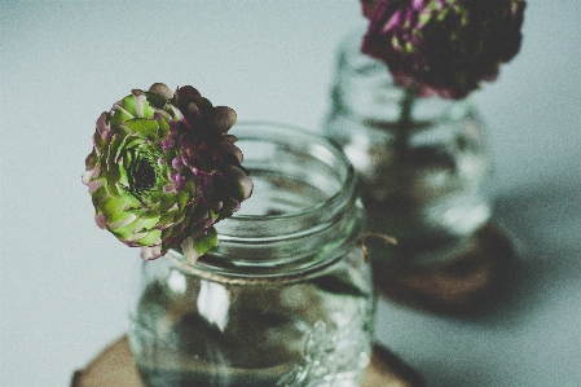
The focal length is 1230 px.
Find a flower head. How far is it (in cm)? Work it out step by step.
Pixel: (166, 171)
Endpoints: (161, 83), (170, 247)
Apparent size = √((170 − 161)² + (247 − 83)²) = 164 px
True size ≈ 5.7 cm
Depth = focal length × true size ÷ apparent size = 1230 × 5.7 ÷ 164 = 42.8 cm
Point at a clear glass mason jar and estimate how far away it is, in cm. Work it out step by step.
Pixel: (409, 161)
Endpoints: (344, 39), (461, 254)
Apparent size = √((461 − 344)² + (254 − 39)²) = 245 px
True size ≈ 11.4 cm
Depth = focal length × true size ÷ apparent size = 1230 × 11.4 ÷ 245 = 57.2 cm
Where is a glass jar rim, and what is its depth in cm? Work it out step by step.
Pixel: (295, 225)
Endpoints: (251, 277), (325, 137)
Apparent size = √((325 − 251)² + (277 − 137)²) = 158 px
True size ≈ 5.9 cm
Depth = focal length × true size ÷ apparent size = 1230 × 5.9 ÷ 158 = 45.9 cm
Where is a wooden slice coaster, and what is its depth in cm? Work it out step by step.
Pixel: (452, 277)
Endpoints: (379, 293), (513, 260)
Apparent size = √((513 − 379)² + (293 − 260)²) = 138 px
True size ≈ 6.3 cm
Depth = focal length × true size ÷ apparent size = 1230 × 6.3 ÷ 138 = 56.2 cm
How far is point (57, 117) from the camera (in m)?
0.677
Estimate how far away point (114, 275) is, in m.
0.583
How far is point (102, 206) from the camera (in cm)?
43.3
